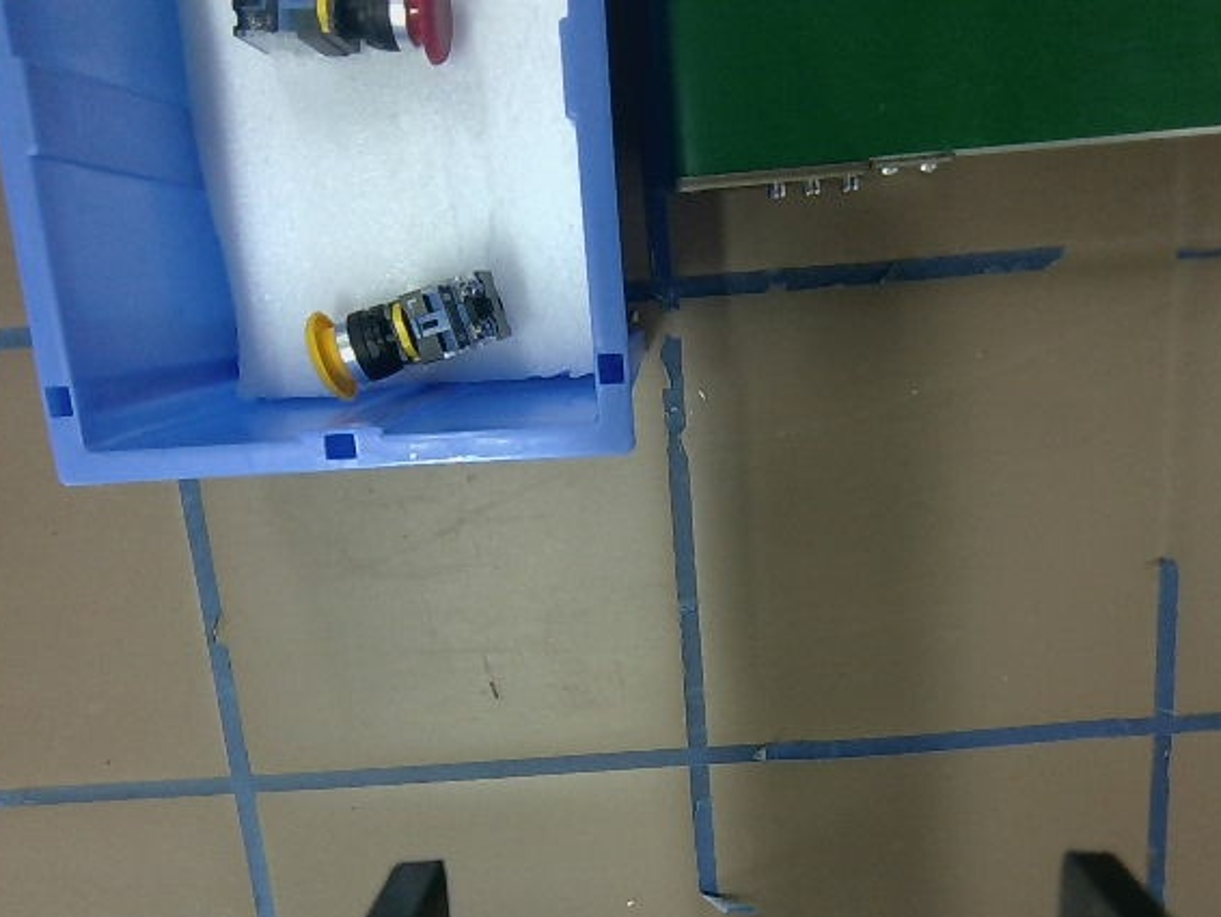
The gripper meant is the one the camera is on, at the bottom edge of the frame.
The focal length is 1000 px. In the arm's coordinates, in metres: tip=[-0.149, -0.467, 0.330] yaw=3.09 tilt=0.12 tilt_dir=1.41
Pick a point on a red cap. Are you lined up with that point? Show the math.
Red cap: pixel (430, 37)
Going straight down, the gripper lands at: (702, 482)
Error right in the image ≈ -0.108 m
Error up in the image ≈ 0.191 m
Image right, in the arm's axes = (cos(yaw), sin(yaw)) = (cos(3.09), sin(3.09)) = (-0.999, 0.052)
Image up, in the arm's axes = (-sin(yaw), cos(yaw)) = (-0.052, -0.999)
Move = error right × image right + error up × image up = -0.108 × (-0.999, 0.052) + 0.191 × (-0.052, -0.999) = (0.098, -0.196) m
Goal = tip + move = (-0.149, -0.467) + (0.098, -0.196) = (-0.051, -0.663) m
Distance to move = √(0.098² + (-0.196)²) = 0.219 m
Lined up (within 0.02 m)? 0.219 ≥ 0.02, so no
